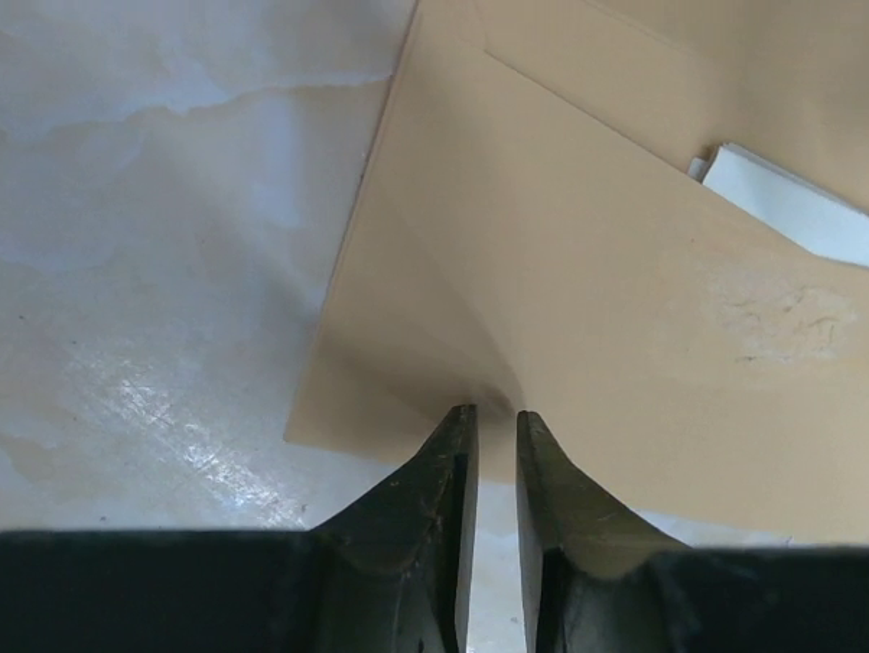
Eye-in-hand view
> I need the distance between the fingertips and the envelope at pixel (781, 390).
~8.7 cm
